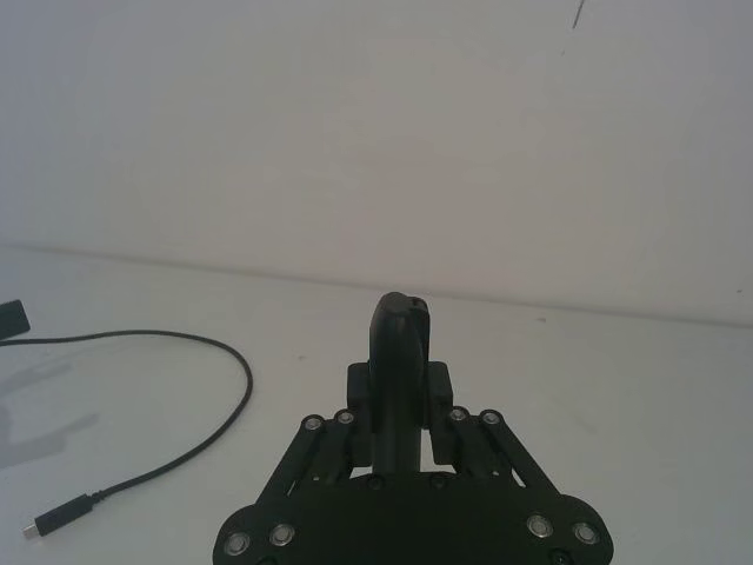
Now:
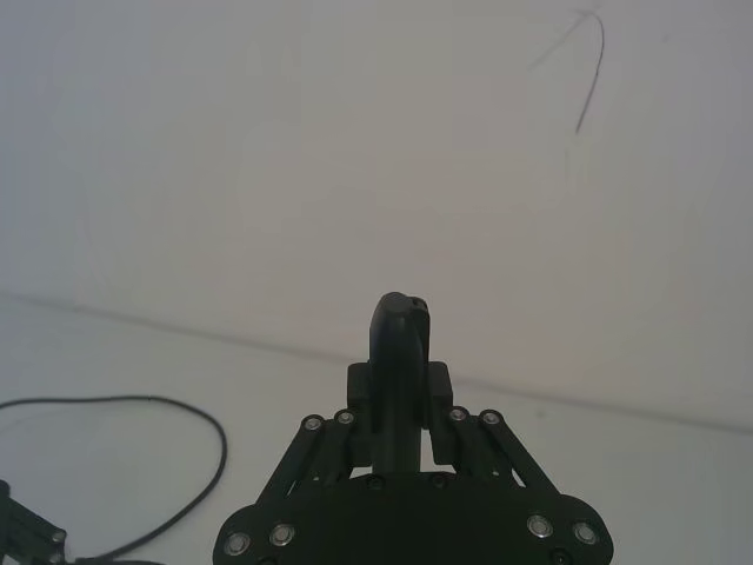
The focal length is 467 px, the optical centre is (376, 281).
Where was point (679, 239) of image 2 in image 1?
[677, 128]
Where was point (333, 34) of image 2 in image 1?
out of view
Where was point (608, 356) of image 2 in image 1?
[606, 253]
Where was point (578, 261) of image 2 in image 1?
[575, 158]
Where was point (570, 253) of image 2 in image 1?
[567, 150]
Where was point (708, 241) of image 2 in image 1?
[707, 128]
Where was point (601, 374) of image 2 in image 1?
[599, 273]
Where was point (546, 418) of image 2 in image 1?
[546, 317]
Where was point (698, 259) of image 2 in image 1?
[696, 148]
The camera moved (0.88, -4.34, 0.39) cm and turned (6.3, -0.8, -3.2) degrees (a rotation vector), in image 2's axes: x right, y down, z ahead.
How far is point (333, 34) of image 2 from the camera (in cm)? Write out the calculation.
Match in image 1: out of view, so can't triangulate
Depth by eye ≈ 48.1 cm
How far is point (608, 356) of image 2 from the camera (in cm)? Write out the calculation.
Match in image 1: (606, 253)
Lens distortion: small
With the camera's turn undone = (606, 253) rotated by (-6.3, 0.8, 3.2) degrees = (614, 318)
Shift in y = 318 - 356 = -38 px
Pixels from centre = 318 - 281 = 37 px
Depth = (focal length × move down - pixels from centre × move ahead) / shift = (467 × (-4.34) - 37 × 0.39) / (-38) = (-2026.78 - 14.43) / (-38) = -2041.21 / (-38) = 53.7 cm
